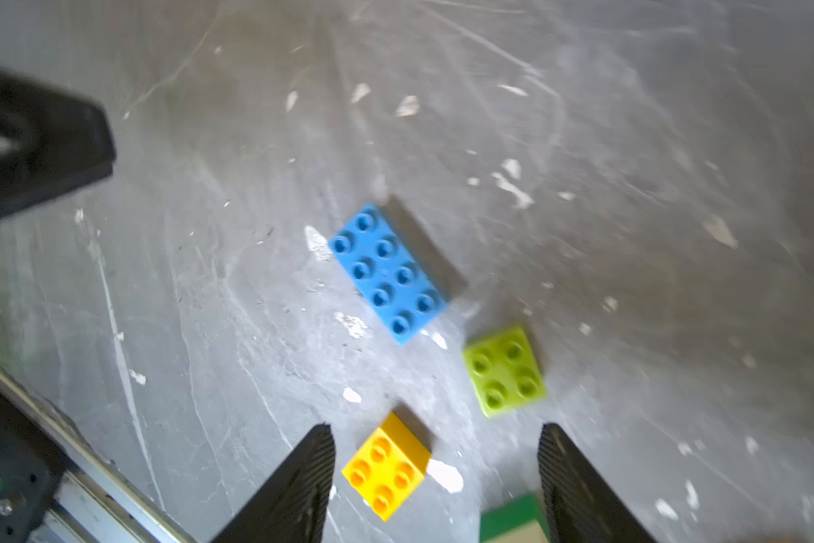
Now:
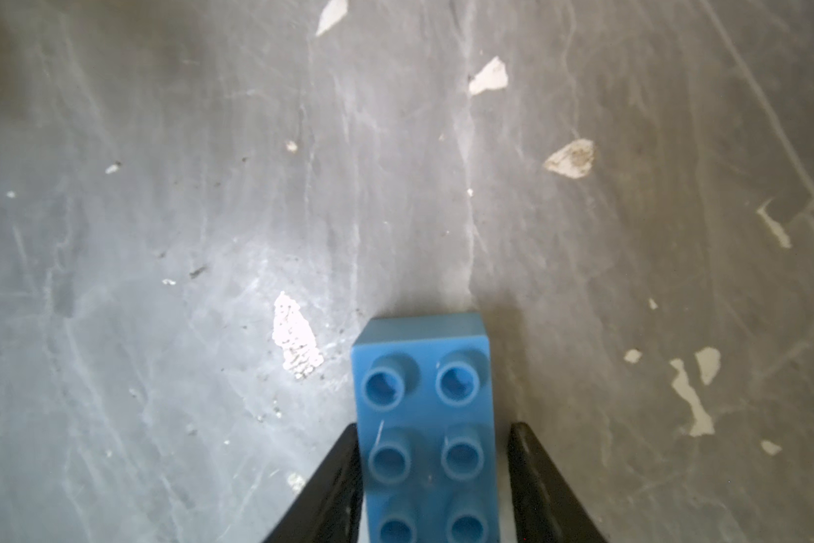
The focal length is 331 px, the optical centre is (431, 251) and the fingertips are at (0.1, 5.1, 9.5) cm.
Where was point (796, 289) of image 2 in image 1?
[538, 112]
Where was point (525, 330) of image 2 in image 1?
[417, 192]
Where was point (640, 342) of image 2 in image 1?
[473, 172]
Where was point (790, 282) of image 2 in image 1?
[533, 110]
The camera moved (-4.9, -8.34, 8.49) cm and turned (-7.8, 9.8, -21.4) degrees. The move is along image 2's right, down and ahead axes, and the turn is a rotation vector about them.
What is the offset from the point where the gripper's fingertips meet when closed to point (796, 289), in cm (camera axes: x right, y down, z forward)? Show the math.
Match in image 1: (538, 112)
Lens distortion: small
Without the rotation = (538, 112) rotated by (7.8, -9.8, 21.4) degrees = (535, 106)
Disparity in x = 535 − 796 = -261 px
Pixels from centre = 535 − 431 = 104 px
Depth = (focal length × move right − pixels from centre × move ahead) / disparity = (331 × (-4.9) − 104 × 8.49) / (-261) = (-1621.9 − 882.96) / (-261) = -2504.86 / (-261) = 9.6 cm
Right of the camera = (x − centre x) × depth / focal length = (796 − 431) × 9.6 / 331 = 10.6 cm
Down from the camera = (y − centre y) × depth / focal length = (289 − 251) × 9.6 / 331 = 1.1 cm
From the fingertips = (right, down, depth) − fingertips = (10.6, 1.1, 9.6) − (0.1, 5.1, 9.5) = (10.5, -4.0, 0.1) cm
Between the fingers? no
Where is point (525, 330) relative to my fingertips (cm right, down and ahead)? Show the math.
Match in image 1: (417, 192)
Lens distortion: small
Without the rotation = (417, 192) rotated by (7.8, -9.8, 21.4) degrees = (392, 132)
Disparity in y = 132 − 330 = -198 px
Pixels from centre = 132 − 251 = -119 px
Depth = (focal length × move down − pixels from centre × move ahead) / disparity = (331 × (-8.34) − (-119) × 8.49) / (-198) = (-2760.54 − (-1010.31)) / (-198) = -1750.23 / (-198) = 8.8 cm
Right of the camera = (x − centre x) × depth / focal length = (525 − 431) × 8.8 / 331 = 2.5 cm
Down from the camera = (y − centre y) × depth / focal length = (330 − 251) × 8.8 / 331 = 2.1 cm
From the fingertips = (right, down, depth) − fingertips = (2.5, 2.1, 8.8) − (0.1, 5.1, 9.5) = (2.4, -3.0, -0.7) cm
Between the fingers? no
